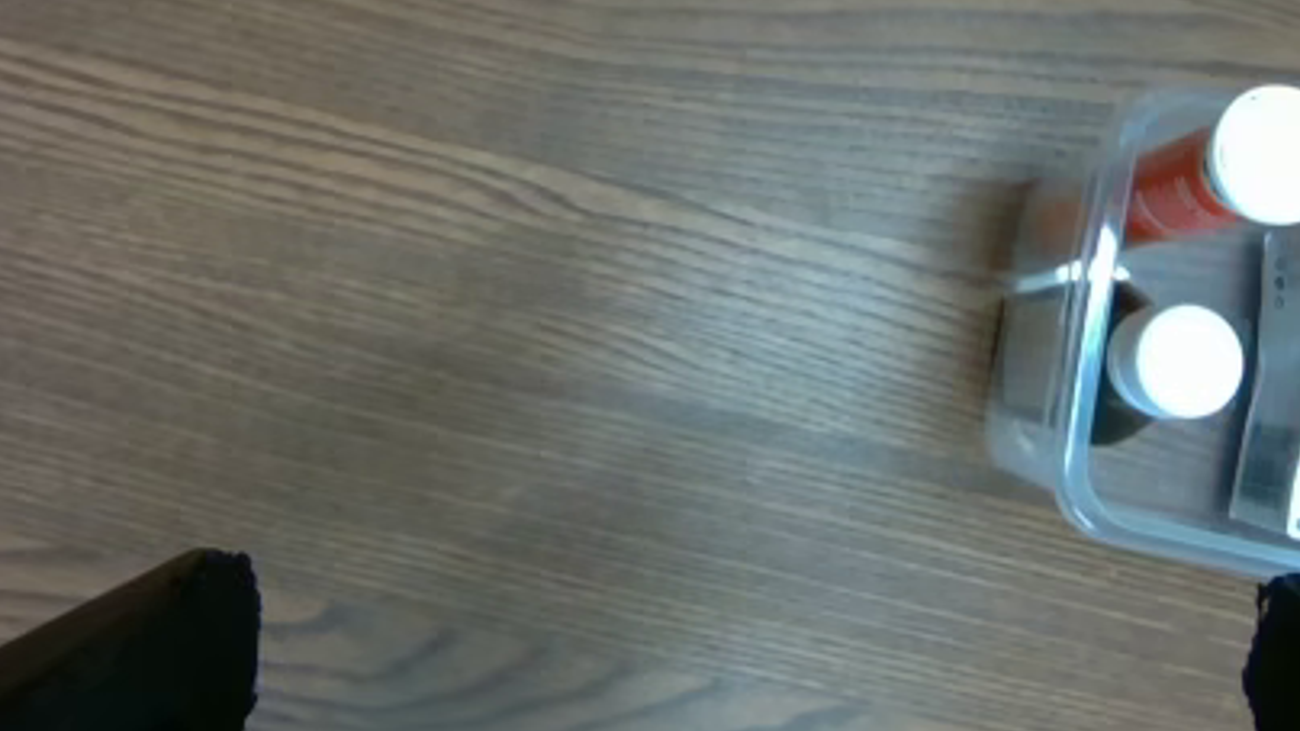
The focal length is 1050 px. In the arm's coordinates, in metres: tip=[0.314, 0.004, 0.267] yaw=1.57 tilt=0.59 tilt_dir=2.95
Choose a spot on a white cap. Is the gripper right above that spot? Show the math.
White cap: at (1279, 140)
Where the gripper would land: (646, 436)
Gap right in the image ~ 0.148 m
Gap up in the image ~ 0.080 m
Image right, in the arm's axes = (cos(yaw), sin(yaw)) = (cos(1.57), sin(1.57)) = (0.001, 1.000)
Image up, in the arm's axes = (-sin(yaw), cos(yaw)) = (-1.000, 0.001)
Move = gap right * image right + gap up * image up = 0.148 * (0.001, 1.000) + 0.080 * (-1.000, 0.001) = (-0.080, 0.148) m
Target = tip + move = (0.314, 0.004) + (-0.080, 0.148) = (0.234, 0.152) m
Length of the move = sqrt((-0.080)**2 + 0.148**2) = 0.168 m
Lined up (within 0.02 m)? 0.168 >= 0.02, so no
